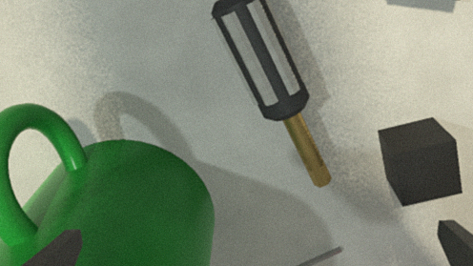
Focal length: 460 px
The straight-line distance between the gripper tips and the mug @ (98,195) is 7.8 cm.
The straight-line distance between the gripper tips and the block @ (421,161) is 10.2 cm.
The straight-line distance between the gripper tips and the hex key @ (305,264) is 13.3 cm.
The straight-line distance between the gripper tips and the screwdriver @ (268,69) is 7.9 cm.
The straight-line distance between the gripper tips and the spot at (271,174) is 10.6 cm.
